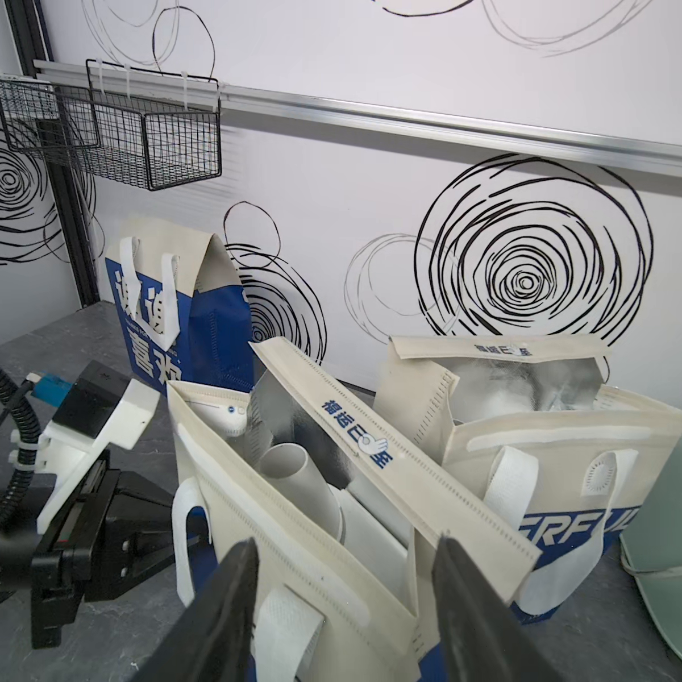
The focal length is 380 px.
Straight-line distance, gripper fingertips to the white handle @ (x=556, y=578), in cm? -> Approx. 30.0 cm
